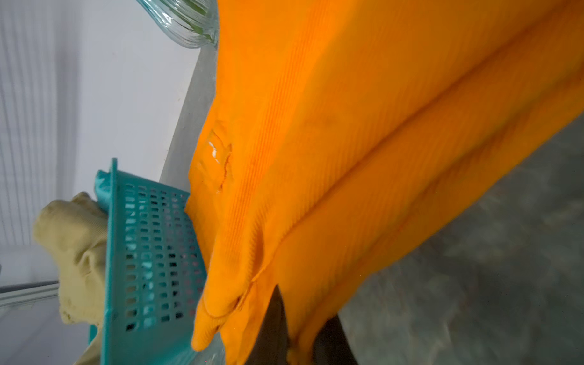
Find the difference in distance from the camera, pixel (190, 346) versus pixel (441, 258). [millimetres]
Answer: 107 mm
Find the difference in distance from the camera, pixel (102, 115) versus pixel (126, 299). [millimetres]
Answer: 216 mm
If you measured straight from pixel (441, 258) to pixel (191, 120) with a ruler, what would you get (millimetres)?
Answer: 423 mm
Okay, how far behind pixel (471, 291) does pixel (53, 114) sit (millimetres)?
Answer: 286 mm
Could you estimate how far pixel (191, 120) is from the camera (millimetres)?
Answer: 402 mm
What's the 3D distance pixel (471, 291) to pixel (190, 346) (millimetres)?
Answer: 230 mm
